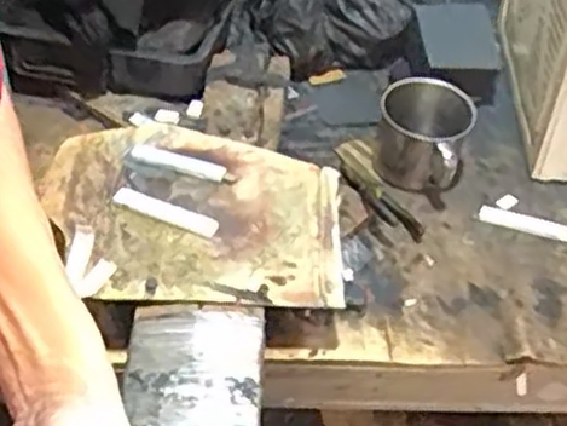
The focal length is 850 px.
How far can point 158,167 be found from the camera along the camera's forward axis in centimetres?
71.3

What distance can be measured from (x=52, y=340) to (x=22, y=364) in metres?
0.022

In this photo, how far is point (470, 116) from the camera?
2.544 feet

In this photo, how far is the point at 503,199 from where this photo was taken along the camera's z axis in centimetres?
78.7

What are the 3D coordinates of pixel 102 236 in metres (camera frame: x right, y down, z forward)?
(-0.143, 0.019, 0.664)

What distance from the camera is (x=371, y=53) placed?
34.85 inches

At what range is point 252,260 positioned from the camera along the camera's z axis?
65.7 cm

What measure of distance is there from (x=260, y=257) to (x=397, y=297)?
12.7 cm

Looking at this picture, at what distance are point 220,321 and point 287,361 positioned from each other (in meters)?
0.074

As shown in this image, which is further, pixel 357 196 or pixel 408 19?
pixel 408 19

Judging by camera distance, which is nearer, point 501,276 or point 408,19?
point 501,276

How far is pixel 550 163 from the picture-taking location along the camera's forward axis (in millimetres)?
789

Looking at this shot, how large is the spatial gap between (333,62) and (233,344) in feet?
1.328

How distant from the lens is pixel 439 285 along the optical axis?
0.723m

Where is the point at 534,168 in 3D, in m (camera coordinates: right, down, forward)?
(0.231, -0.041, 0.805)

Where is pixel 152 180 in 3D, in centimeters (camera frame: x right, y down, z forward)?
(-10.9, -2.7, 70.6)

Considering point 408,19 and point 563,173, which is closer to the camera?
point 563,173

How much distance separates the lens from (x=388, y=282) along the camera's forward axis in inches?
28.36

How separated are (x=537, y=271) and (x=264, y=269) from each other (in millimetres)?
244

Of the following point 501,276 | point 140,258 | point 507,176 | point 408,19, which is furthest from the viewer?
point 408,19

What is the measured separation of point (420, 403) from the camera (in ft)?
2.338

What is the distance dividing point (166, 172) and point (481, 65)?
35.7cm

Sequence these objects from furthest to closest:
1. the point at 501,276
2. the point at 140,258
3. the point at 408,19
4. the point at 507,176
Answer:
the point at 408,19
the point at 507,176
the point at 501,276
the point at 140,258
